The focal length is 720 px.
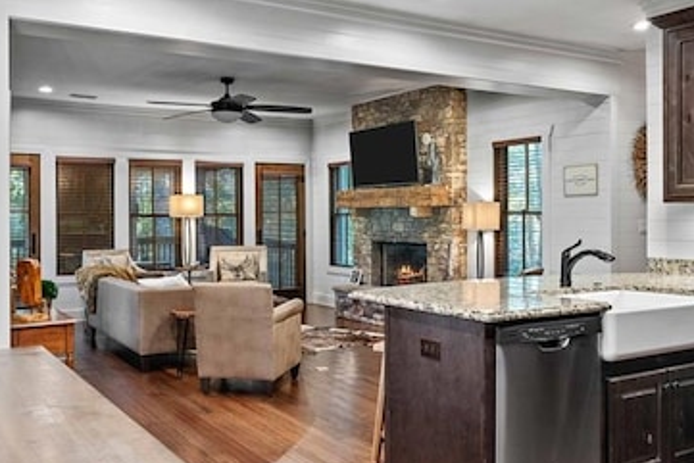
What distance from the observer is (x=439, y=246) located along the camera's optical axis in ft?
27.6

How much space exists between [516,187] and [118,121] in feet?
17.7

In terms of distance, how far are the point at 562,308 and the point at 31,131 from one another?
8029 mm

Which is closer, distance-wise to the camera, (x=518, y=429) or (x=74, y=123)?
(x=518, y=429)

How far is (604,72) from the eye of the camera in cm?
663

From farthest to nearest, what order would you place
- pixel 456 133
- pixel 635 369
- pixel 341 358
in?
1. pixel 456 133
2. pixel 341 358
3. pixel 635 369

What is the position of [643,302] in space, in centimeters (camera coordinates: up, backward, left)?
(-37, -383, -153)

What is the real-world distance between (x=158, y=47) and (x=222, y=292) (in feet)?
6.01

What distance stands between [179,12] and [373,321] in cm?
536

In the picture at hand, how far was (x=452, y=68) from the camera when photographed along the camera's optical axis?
5.67 metres

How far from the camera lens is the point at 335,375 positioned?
600 centimetres

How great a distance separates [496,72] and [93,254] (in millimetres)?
5572

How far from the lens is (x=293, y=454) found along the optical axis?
398 cm

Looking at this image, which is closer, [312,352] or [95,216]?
[312,352]

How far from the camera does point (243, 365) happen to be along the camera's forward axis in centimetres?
534

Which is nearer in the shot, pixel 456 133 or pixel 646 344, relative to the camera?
pixel 646 344

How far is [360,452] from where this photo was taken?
4032 millimetres

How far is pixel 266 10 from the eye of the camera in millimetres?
4650

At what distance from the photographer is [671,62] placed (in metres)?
4.65

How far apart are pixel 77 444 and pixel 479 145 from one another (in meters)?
7.36

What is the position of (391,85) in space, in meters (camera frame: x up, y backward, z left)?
(1.73, -8.48, -0.51)

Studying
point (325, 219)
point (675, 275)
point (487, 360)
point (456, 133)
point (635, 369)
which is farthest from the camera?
point (325, 219)

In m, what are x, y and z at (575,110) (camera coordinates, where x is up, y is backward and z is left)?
(1.19, -7.19, -2.23)
